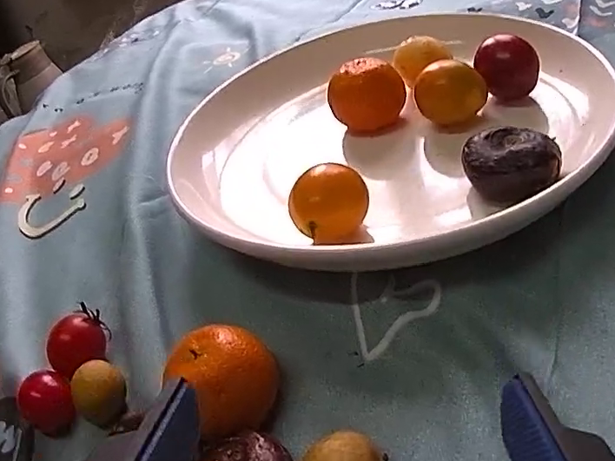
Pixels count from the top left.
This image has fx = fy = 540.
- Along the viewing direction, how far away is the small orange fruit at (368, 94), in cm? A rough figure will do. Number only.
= 30
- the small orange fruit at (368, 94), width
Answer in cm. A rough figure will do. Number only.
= 4
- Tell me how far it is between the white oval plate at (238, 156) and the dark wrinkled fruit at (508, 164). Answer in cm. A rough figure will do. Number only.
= 17
